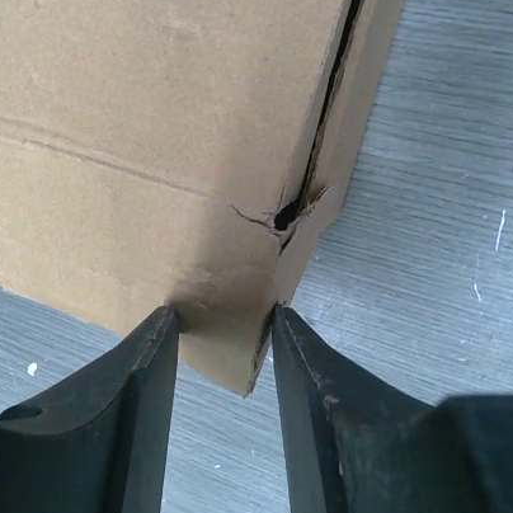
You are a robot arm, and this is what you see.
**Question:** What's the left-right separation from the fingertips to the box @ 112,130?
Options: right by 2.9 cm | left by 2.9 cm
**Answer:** left by 2.9 cm

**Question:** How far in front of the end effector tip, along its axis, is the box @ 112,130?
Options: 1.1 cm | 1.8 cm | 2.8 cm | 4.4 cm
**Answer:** 2.8 cm

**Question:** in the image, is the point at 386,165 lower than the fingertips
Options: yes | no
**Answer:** no

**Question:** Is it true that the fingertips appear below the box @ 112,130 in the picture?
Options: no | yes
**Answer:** yes

